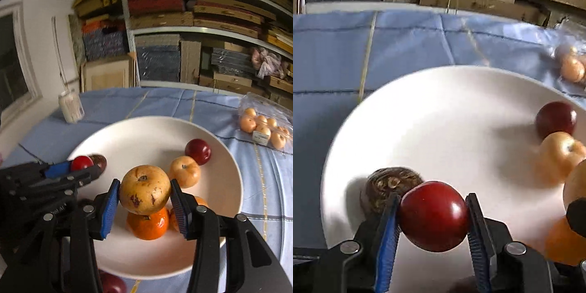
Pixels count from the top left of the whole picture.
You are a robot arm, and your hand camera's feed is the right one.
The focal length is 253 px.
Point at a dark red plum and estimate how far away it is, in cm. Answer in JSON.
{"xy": [434, 216], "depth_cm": 9.9}
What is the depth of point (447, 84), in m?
0.229
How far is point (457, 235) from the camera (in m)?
0.101
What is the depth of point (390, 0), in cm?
106.9
